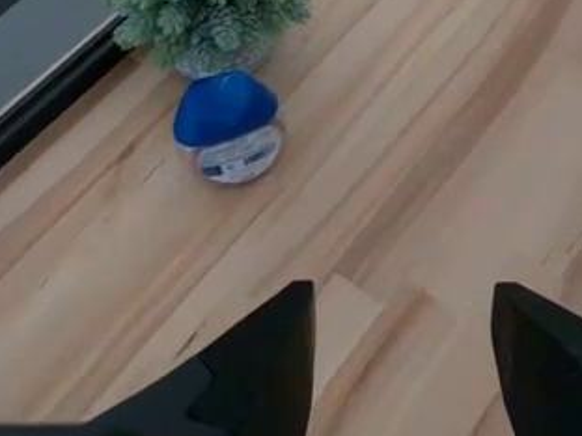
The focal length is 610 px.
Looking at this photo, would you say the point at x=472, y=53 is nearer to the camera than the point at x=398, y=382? No.
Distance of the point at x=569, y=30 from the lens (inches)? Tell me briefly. The distance from the camera to the point at x=569, y=30 is 19.6 inches.
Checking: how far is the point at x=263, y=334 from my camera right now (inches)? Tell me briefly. The depth of the point at x=263, y=334 is 3.2 inches.
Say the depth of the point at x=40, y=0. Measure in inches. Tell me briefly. Along the camera's viewing axis, the point at x=40, y=0 is 66.1 inches out.
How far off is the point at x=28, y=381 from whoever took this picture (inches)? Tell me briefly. The distance from the camera to the point at x=28, y=381 is 16.5 inches.
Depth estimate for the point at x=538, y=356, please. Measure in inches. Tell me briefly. In camera coordinates, the point at x=538, y=356 has a depth of 3.3 inches.
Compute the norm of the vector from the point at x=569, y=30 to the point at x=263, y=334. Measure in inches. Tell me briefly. Measured in 3D, the distance from the point at x=569, y=30 to the point at x=263, y=334 is 20.2 inches.
